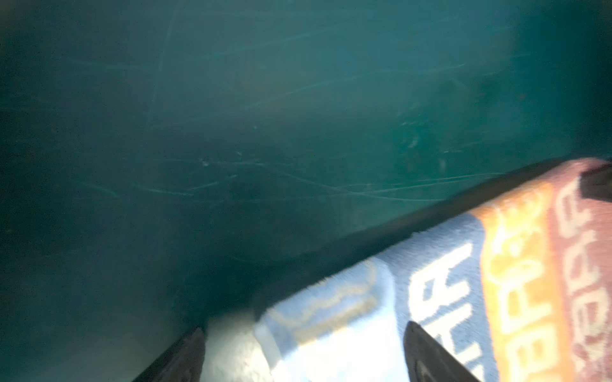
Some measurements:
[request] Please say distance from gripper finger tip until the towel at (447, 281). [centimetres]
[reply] roughly 8.4 centimeters
